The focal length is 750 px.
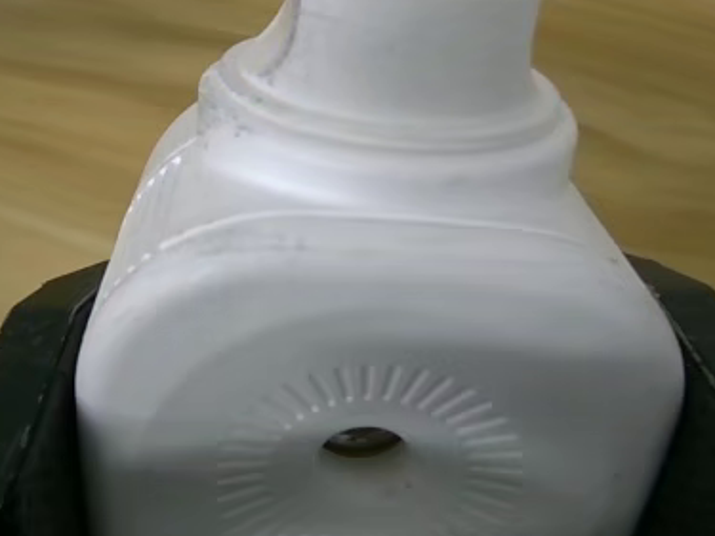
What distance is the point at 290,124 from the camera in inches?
2.54

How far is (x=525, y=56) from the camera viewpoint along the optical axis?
6.6 centimetres

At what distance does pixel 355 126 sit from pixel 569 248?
0.021 meters

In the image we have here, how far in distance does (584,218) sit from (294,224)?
27 millimetres

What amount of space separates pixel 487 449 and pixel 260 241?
29 mm

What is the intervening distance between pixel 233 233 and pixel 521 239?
0.080 ft

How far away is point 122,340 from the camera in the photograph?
62 mm

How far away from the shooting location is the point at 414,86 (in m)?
0.063

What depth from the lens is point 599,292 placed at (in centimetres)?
6.6

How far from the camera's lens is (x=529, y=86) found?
0.225 ft

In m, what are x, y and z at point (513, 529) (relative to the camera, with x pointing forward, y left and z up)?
(0.077, -0.015, -0.025)

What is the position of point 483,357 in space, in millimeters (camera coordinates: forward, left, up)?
(65, -10, -7)

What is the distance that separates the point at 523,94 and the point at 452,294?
2.0cm

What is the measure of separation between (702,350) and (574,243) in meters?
0.017

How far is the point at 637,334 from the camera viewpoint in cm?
6.7

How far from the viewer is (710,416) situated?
0.227 feet

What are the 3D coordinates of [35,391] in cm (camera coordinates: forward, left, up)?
(6.4, 2.8, -1.1)

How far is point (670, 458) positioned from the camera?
0.076 metres
